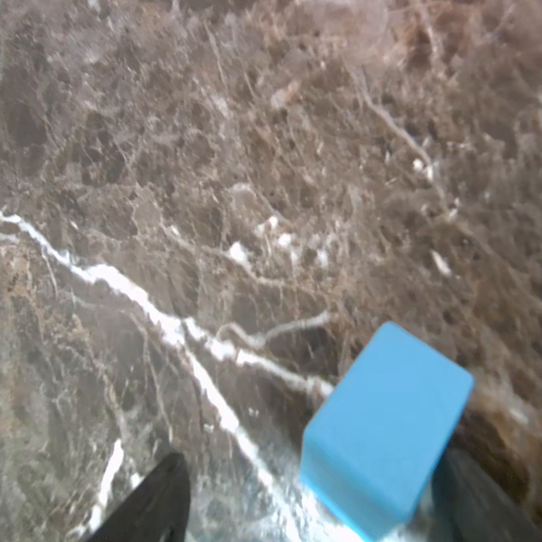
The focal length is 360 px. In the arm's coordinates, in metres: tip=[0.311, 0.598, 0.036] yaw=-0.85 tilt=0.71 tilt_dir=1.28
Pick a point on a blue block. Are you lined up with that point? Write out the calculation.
Blue block: at (386, 430)
Going straight down, the gripper lands at: (316, 470)
Gap right in the picture: about 0.018 m
Gap up in the picture: about 0.012 m
Picture right, in the arm's axes = (cos(yaw), sin(yaw)) = (cos(-0.85), sin(-0.85)) = (0.660, -0.751)
Picture up, in the arm's axes = (-sin(yaw), cos(yaw)) = (0.751, 0.660)
Move = gap right * picture right + gap up * picture up = 0.018 * (0.660, -0.751) + 0.012 * (0.751, 0.660) = (0.021, -0.006) m
Goal = tip + move = (0.311, 0.598) + (0.021, -0.006) = (0.332, 0.592) m
Distance to move = sqrt(0.021^2 + (-0.006)^2) = 0.022 m
Lined up (within 0.02 m)? 0.022 >= 0.02, so no
